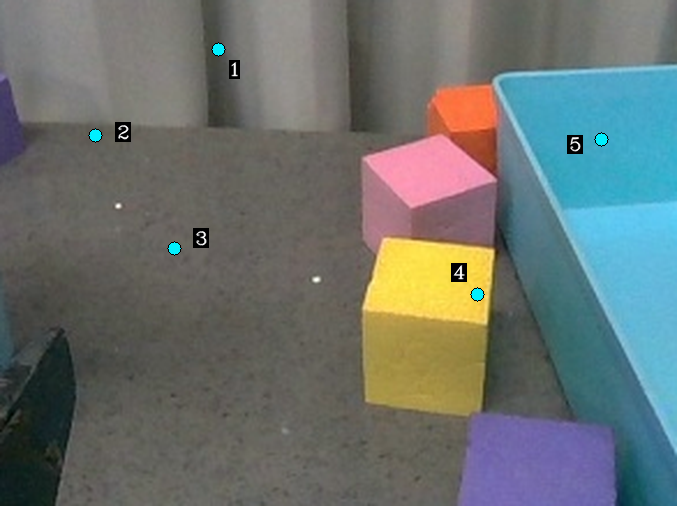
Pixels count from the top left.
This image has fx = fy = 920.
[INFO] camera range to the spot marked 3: 58.3 centimeters
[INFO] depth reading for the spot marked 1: 71.0 centimeters
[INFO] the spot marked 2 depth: 69.9 centimeters
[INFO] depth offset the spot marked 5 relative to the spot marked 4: 13.9 centimeters
